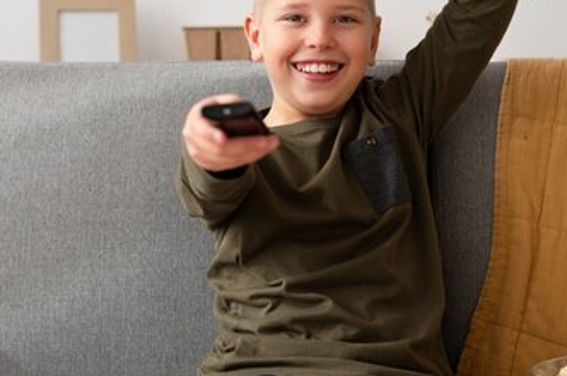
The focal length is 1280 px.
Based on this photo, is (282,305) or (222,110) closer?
(222,110)

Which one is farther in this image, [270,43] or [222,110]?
[270,43]

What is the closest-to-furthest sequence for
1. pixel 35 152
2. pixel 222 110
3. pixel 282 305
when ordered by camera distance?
pixel 222 110, pixel 282 305, pixel 35 152

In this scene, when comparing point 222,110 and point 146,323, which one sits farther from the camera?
point 146,323

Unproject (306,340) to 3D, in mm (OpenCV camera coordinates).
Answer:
(28, 186, 1564)

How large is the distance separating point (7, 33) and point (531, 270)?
1.74 meters

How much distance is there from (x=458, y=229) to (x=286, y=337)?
1.17 ft

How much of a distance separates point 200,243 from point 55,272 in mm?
219

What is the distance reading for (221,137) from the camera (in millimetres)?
1352

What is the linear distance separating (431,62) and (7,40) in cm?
163

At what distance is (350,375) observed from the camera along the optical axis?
153 cm

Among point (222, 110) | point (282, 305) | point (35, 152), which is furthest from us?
point (35, 152)

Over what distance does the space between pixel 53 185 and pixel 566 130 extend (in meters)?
0.74

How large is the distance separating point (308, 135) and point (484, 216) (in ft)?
0.99

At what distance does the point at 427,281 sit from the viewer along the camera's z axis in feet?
5.48

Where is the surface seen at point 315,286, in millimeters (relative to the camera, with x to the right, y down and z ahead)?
(39, 122, 1593)

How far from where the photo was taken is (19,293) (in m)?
1.85

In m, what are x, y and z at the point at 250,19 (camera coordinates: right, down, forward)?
(-0.05, -0.23, 1.76)

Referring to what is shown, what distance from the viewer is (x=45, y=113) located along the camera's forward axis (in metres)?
1.90

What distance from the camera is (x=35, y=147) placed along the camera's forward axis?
1.88 meters

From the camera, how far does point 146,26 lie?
3.09 metres

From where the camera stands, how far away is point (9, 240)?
1.86m

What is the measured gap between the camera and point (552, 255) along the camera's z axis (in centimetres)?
178
